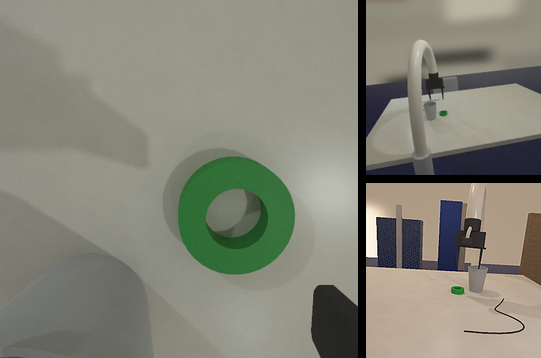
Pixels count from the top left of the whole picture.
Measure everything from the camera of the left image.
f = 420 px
(1) does the camera sit more than 30 centimetres from the spot at pixel (167,20)
(Y/N)
Solution: N
(2) Can you tell how far the spot at pixel (207,351) is from the camera? (in centimetres) Number only.
Solution: 24.7
(3) What distance separates the spot at pixel (129,229) from the camera? (in centimetres) Number only.
Solution: 23.3
(4) What is the true 3D distance from the spot at pixel (225,230) to the spot at pixel (207,351)? (in centimetres) Number only.
Solution: 7.5
(5) The spot at pixel (244,135) is how far from the spot at pixel (129,229)? (in centimetres) Number only.
Solution: 8.1
